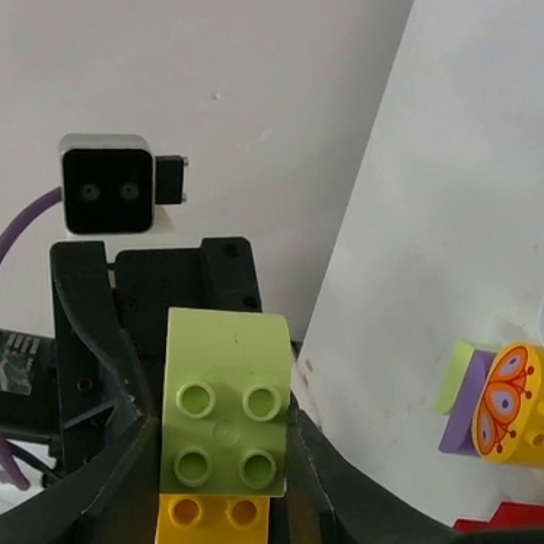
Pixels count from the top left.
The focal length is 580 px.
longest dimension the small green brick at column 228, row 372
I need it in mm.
47 millimeters.
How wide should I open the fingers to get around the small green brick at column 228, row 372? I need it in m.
0.031 meters.
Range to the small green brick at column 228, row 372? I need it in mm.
148 millimeters.
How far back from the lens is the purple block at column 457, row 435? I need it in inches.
12.6 inches.
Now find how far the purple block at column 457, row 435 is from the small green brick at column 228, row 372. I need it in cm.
21.5 centimeters.
